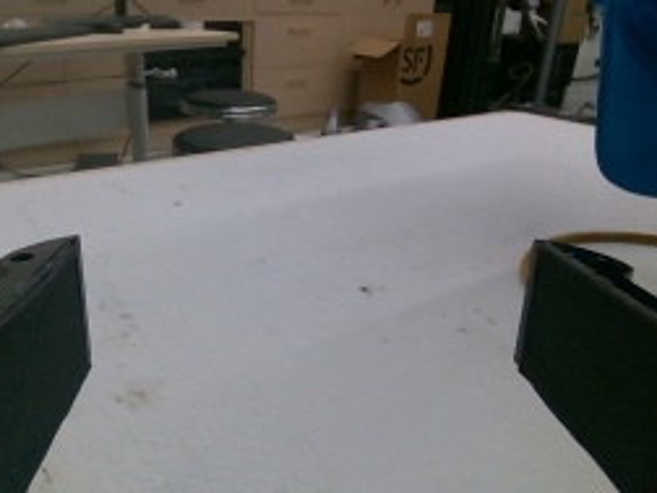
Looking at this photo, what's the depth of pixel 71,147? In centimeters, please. about 247.2cm
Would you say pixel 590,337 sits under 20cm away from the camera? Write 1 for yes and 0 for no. 1
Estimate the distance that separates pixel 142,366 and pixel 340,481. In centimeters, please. about 8.8cm
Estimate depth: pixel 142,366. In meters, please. about 0.212m
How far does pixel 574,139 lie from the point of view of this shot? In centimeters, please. about 61.7cm
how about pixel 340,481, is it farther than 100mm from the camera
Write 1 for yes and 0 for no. 1
